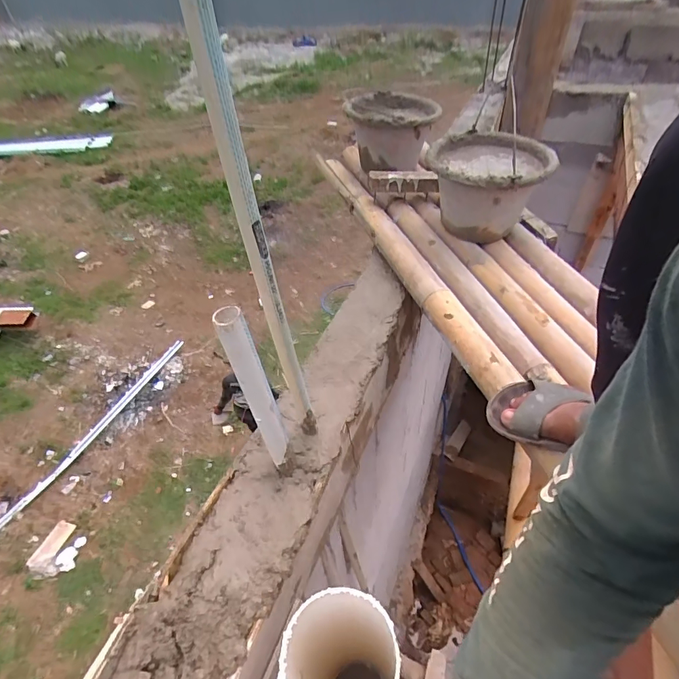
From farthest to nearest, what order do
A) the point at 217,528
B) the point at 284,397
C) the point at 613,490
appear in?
the point at 284,397 > the point at 217,528 > the point at 613,490

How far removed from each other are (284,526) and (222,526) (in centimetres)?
8.4

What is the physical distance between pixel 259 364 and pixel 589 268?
2274 mm

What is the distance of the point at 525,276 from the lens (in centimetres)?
84.6

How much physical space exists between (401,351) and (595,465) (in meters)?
0.76

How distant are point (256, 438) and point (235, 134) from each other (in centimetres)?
46.1

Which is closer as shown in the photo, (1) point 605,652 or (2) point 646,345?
(2) point 646,345

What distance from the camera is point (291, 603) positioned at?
25.24 inches

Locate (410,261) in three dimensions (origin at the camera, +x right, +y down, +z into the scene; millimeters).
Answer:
(148, -163, 870)

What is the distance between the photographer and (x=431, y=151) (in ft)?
2.89

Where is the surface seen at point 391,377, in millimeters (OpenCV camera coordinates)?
(120, 88, 979)

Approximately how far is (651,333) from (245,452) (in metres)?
0.56

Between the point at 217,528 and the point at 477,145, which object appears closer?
the point at 217,528

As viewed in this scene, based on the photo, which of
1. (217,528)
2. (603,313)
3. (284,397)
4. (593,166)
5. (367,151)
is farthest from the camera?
(593,166)

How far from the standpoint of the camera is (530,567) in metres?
0.32

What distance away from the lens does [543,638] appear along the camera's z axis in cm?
29.5

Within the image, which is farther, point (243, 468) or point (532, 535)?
point (243, 468)

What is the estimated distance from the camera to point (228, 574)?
539 mm

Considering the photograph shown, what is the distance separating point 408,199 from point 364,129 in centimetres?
22.8

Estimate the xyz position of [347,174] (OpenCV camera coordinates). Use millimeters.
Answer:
(23, -509, 1293)

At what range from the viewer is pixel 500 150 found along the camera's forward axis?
3.080ft

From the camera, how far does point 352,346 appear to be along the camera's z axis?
0.83 m

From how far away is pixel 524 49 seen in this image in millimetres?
1611
